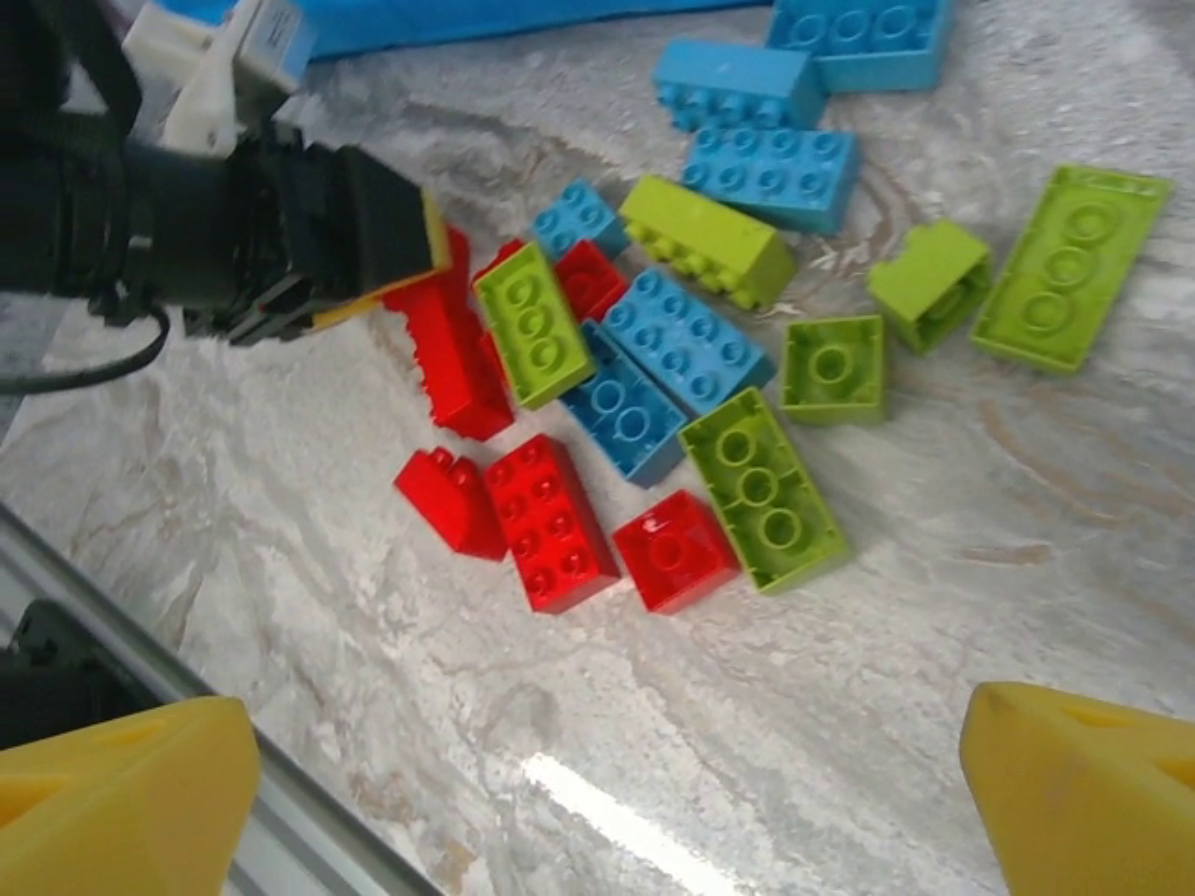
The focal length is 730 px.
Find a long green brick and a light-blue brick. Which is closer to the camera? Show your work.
Long green brick: at (773, 514), depth ≈ 23.9 cm
Light-blue brick: at (699, 355), depth ≈ 26.8 cm
Compare the depths: 23.9 < 26.8
Answer: long green brick
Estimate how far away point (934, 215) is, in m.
0.260
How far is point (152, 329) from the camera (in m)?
0.485
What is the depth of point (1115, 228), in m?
0.221
